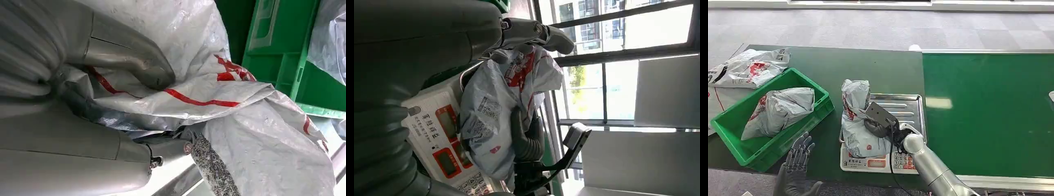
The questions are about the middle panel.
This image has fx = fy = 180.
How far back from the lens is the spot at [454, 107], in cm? 36.2 centimeters.
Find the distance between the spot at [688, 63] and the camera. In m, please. 1.697 meters.
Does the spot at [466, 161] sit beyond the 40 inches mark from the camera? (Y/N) N.
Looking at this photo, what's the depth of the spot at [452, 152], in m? 0.373 meters.
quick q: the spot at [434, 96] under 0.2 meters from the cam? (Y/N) N.
